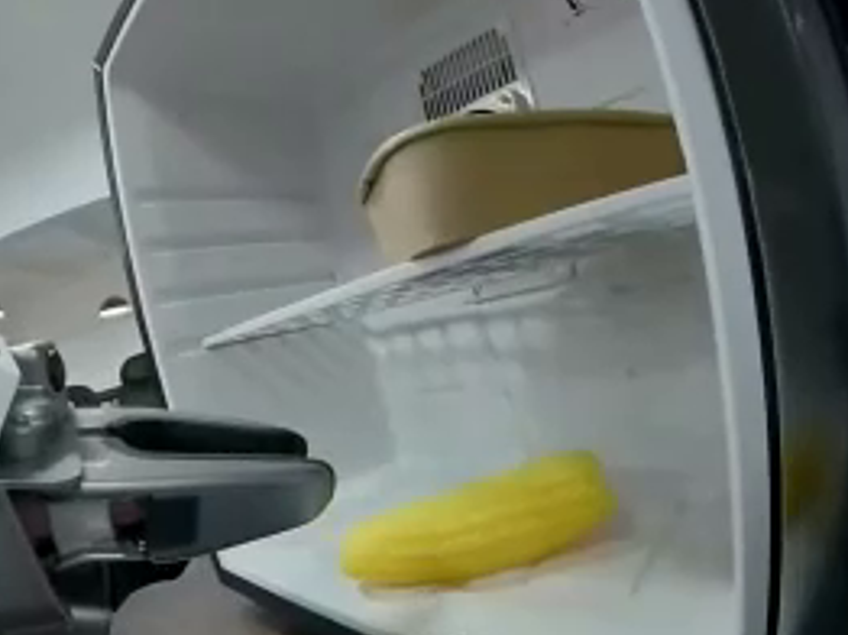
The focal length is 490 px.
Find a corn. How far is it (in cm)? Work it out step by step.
Position in the image: (477, 519)
Edges: (349, 575), (610, 488)
Apparent span = sqrt((610 - 349)^2 + (575 - 488)^2) = 275 px
Actual span: about 15.3 cm
Distance = focal length * actual span / apparent span = 490 * 15.3 / 275 = 27.3 cm
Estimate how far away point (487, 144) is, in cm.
18.1
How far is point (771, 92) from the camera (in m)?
0.063
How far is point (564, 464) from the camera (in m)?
0.257
